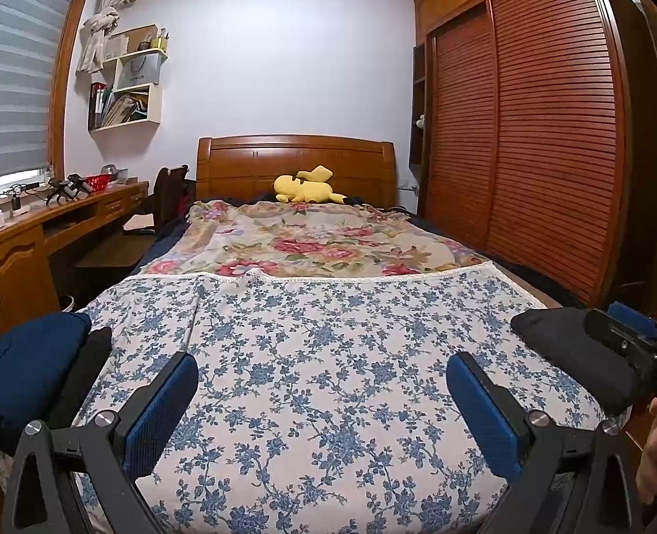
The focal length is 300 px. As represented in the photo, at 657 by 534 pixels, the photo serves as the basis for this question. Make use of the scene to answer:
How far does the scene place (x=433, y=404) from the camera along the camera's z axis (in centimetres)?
35.9

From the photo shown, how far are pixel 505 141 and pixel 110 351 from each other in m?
1.510

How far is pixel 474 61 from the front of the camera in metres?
1.126

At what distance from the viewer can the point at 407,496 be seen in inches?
10.10

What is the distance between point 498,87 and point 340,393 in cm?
138.7

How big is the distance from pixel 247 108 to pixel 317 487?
2.066m

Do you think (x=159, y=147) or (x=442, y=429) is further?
(x=159, y=147)

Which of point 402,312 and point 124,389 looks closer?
point 124,389

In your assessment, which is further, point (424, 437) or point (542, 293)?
point (542, 293)

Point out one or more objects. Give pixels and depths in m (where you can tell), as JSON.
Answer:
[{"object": "yellow plush toy", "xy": [307, 185], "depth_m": 1.812}, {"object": "wooden desk", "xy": [15, 238]}, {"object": "folded black garment", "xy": [575, 358]}, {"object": "folded navy garment", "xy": [9, 374]}, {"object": "rose-patterned sheet", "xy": [310, 242]}, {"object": "blue-flowered cloth", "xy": [328, 358], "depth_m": 0.452}]

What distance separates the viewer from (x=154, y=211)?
1.242 metres

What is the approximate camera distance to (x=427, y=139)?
1.676 m

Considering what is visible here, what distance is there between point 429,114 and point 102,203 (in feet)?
6.457

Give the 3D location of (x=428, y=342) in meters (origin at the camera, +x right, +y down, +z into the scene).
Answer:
(0.167, 0.126, 0.471)

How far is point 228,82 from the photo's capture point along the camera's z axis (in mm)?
1665

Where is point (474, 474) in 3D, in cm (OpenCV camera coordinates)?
(17.9, 24.9, 26.4)

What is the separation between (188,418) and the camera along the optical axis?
0.353 m

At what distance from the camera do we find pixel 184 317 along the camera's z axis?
0.624 metres
